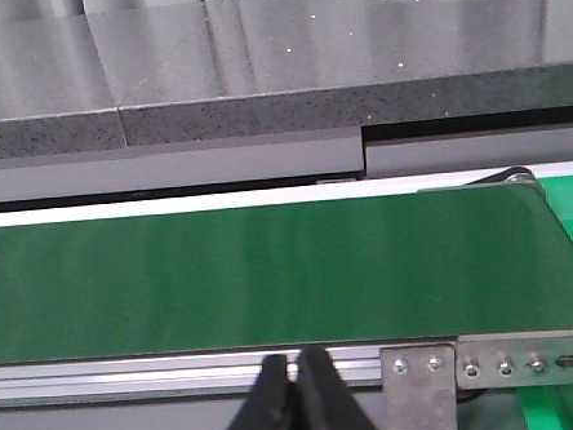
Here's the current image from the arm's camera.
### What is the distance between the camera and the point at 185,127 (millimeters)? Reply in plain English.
Close to 585 millimetres.

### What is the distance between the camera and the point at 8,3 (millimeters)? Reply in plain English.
Close to 1168 millimetres.

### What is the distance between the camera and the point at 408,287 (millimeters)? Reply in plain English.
Close to 324 millimetres.

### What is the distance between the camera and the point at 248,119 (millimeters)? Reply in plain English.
Close to 579 millimetres.

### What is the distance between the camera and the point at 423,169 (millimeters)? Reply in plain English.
Close to 611 millimetres.

